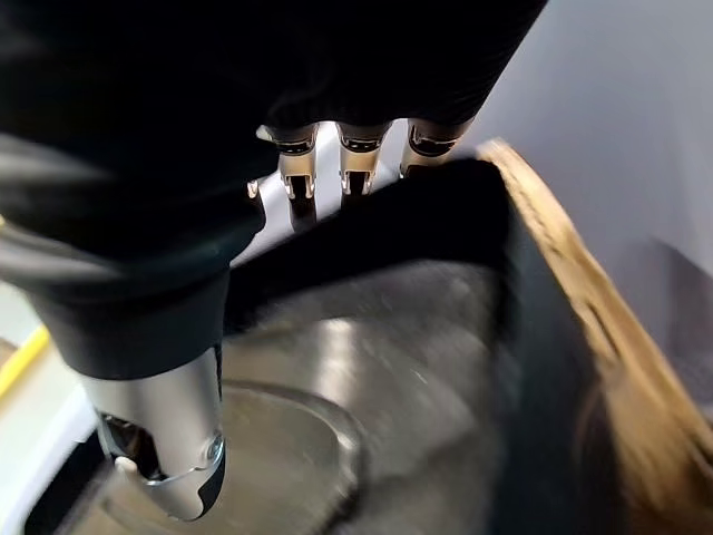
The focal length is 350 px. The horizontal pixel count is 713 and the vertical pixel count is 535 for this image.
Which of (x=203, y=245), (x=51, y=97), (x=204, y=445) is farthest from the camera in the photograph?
(x=204, y=445)

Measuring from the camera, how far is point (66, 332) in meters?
0.062

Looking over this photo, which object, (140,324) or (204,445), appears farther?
(204,445)

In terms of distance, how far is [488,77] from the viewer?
0.245ft

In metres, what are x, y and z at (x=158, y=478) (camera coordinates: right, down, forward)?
(-0.045, 0.048, 0.087)

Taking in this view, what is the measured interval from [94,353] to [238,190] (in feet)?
0.134

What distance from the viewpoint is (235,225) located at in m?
0.066

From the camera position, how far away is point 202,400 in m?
0.083

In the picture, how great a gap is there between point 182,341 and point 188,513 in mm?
59

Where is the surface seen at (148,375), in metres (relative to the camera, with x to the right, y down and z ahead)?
(-0.039, 0.018, 0.072)

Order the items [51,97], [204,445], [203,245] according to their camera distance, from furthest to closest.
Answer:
1. [204,445]
2. [203,245]
3. [51,97]

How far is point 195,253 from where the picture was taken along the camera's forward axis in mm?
62

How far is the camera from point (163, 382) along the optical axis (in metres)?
0.074

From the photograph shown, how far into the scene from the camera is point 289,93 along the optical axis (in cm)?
6.1

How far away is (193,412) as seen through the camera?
0.271 ft

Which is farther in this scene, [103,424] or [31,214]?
[103,424]

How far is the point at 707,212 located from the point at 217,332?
252 mm

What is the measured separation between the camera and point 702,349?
16.7 cm

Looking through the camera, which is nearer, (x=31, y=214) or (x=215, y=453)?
(x=31, y=214)

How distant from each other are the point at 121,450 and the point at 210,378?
2.5cm

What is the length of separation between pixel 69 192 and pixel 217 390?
0.188 ft

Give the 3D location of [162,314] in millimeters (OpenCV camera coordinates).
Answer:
(-33, 6, 66)
